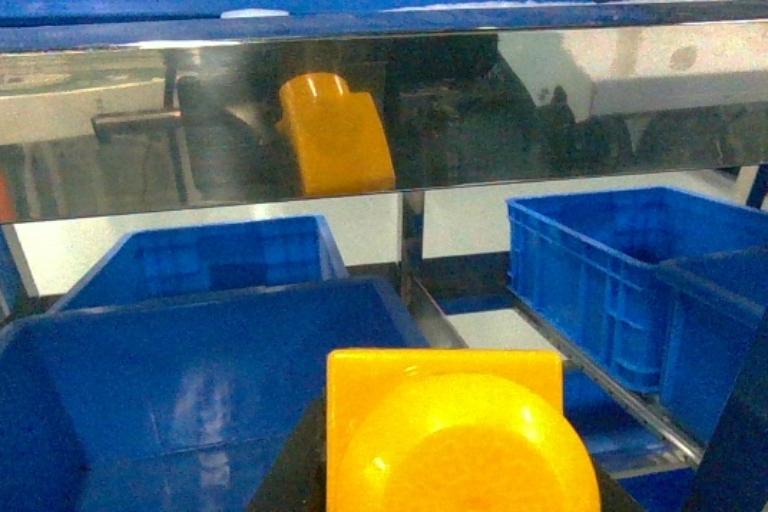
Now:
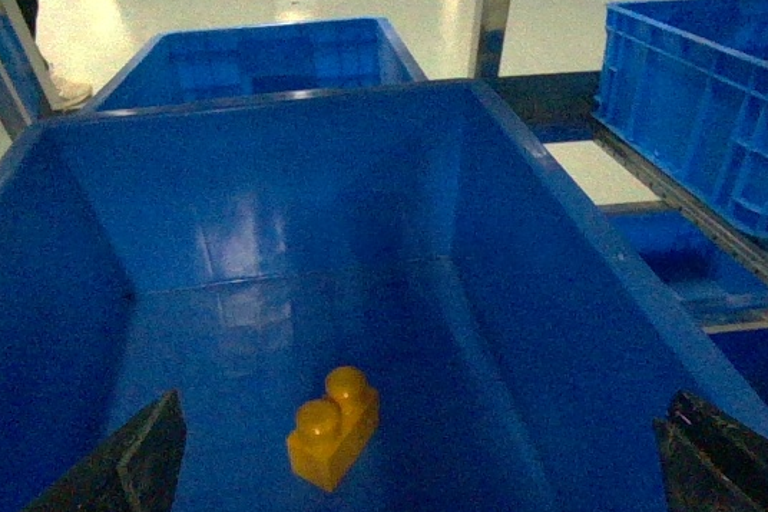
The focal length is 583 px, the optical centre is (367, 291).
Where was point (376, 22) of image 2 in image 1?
[314, 219]
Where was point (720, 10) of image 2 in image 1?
[598, 202]
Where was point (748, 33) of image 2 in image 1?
[626, 219]
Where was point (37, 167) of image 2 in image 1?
[12, 360]
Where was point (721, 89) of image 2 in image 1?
[591, 270]
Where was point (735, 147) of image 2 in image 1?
[608, 316]
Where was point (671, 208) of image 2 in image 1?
[578, 368]
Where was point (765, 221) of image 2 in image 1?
[641, 377]
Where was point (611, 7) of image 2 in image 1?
[509, 203]
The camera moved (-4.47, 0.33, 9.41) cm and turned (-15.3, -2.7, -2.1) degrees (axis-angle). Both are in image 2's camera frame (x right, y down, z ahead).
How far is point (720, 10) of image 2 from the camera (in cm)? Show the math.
Match in image 1: (598, 202)
Lens distortion: small
Corrected for the turn = (598, 202) rotated by (15.3, 2.7, 2.1) degrees = (657, 38)
Parallax in x = 657 − 720 = -63 px
Pixels from centre = 657 − 367 = 290 px
Depth = (focal length × move right − pixels from centre × move ahead) / parallax = (583 × (-4.47) − 290 × 9.41) / (-63) = (-2606.01 − 2728.9) / (-63) = -5334.91 / (-63) = 84.7 cm
